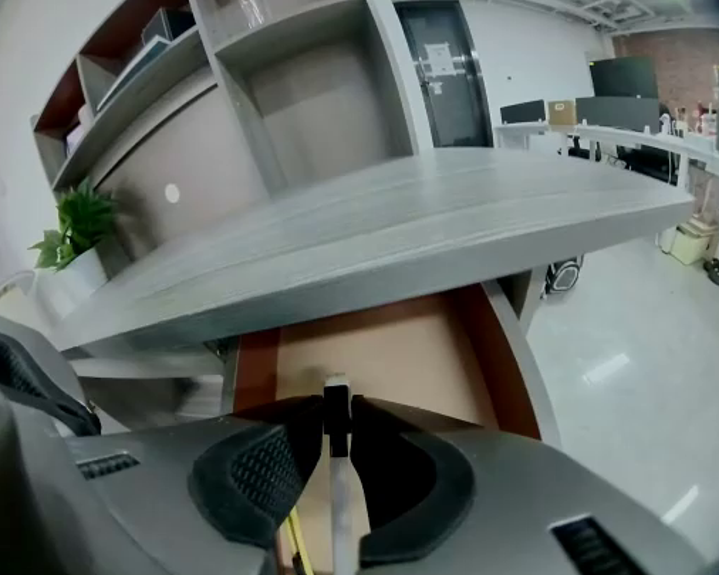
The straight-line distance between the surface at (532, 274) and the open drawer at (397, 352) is 11.2 cm.
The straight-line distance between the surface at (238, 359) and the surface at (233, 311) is 10.6 cm.
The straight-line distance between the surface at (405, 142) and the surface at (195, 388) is 87.9 cm.
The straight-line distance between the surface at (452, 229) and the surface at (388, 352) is 13.9 cm.
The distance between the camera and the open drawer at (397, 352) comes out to 17.1 cm.
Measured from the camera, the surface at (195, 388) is 55.6 cm away.
